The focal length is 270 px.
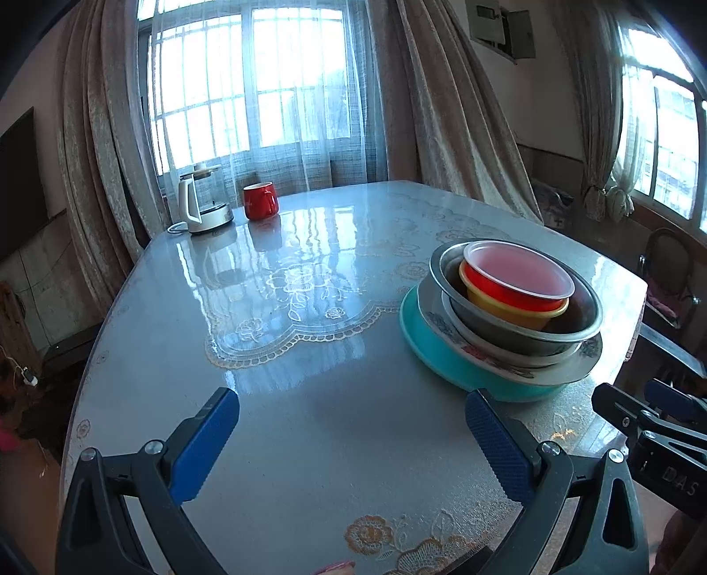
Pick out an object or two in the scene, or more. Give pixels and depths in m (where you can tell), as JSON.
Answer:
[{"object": "white kettle", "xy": [197, 206], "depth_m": 0.549}, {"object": "teal plate", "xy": [446, 354]}, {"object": "red mug", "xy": [261, 201], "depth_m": 0.604}, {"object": "red bowl", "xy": [508, 292], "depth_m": 0.186}, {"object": "steel bowl", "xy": [579, 310], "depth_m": 0.185}]

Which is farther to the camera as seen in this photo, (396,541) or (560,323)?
(560,323)

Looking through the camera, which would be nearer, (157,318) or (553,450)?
(553,450)

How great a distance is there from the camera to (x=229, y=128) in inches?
41.45

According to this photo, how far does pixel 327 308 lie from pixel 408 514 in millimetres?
227

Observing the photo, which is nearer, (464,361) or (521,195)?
(464,361)

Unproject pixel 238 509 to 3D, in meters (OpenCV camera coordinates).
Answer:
(-0.073, 0.130, 0.130)

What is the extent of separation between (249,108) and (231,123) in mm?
163

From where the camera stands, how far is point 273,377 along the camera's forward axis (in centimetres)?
22.5

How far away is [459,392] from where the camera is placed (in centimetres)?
20.0

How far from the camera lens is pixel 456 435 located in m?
0.169

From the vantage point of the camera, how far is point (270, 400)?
8.03 inches

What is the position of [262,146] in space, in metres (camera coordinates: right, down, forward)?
(-0.392, -0.719, 1.001)

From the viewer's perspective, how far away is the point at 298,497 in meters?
0.140

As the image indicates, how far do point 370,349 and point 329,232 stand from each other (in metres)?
0.329

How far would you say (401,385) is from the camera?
213 millimetres

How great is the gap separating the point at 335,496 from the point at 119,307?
46.0 cm

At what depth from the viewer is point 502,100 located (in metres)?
1.447
